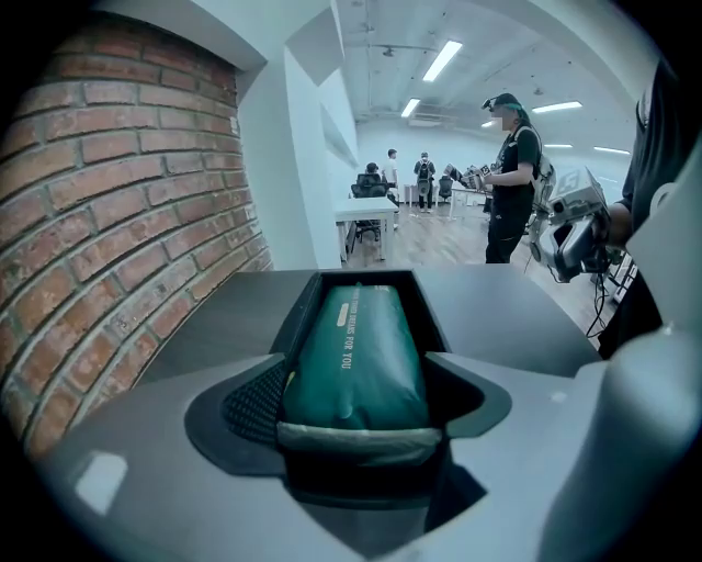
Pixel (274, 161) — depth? approx. 43.6 centimeters
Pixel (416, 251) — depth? approx. 217.7 centimeters
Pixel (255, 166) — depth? approx. 44.1 centimeters
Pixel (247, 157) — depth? approx. 42.3 centimeters
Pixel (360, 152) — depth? approx. 402.5 centimeters
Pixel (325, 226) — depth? approx. 74.6 centimeters
